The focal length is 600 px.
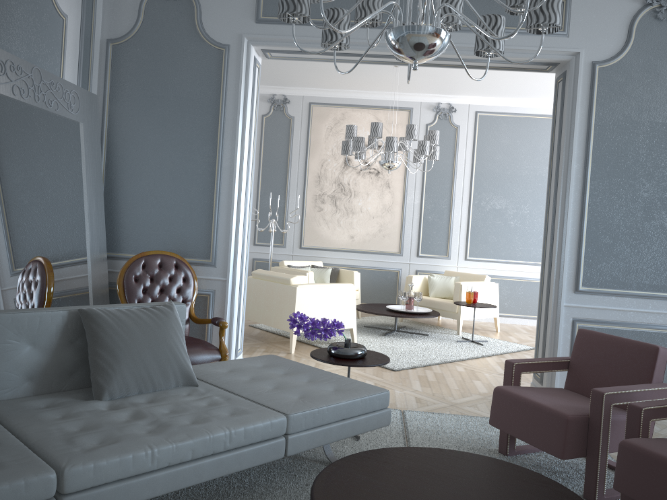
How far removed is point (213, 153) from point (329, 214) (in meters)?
3.69

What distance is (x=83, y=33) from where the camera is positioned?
364 centimetres

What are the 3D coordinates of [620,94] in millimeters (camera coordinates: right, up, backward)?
(1776, 962, -3681)

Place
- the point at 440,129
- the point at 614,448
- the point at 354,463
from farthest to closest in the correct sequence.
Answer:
the point at 440,129
the point at 614,448
the point at 354,463

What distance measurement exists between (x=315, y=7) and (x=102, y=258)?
6.90ft

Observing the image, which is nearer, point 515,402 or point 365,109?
point 515,402

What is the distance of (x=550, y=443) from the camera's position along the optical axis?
247 centimetres

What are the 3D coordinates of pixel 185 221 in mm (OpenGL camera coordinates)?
(-967, 185, -3901)

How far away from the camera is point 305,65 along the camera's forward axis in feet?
20.8

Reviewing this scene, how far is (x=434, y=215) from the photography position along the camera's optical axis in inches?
291

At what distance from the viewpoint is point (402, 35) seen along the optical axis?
6.59ft

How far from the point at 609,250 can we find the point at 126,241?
309 centimetres

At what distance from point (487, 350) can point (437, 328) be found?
43.3 inches

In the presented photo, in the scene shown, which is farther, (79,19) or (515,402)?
(79,19)

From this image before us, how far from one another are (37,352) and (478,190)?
19.7ft

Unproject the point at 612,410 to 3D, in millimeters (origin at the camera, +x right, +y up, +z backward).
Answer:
(1199, -693, -2589)

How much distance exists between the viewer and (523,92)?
687 centimetres

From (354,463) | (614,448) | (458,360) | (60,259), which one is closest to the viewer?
(354,463)

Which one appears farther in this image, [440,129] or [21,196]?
[440,129]

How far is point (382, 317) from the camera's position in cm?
706

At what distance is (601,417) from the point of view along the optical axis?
241cm

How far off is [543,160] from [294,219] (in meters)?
3.14

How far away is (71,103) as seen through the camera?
11.3 feet
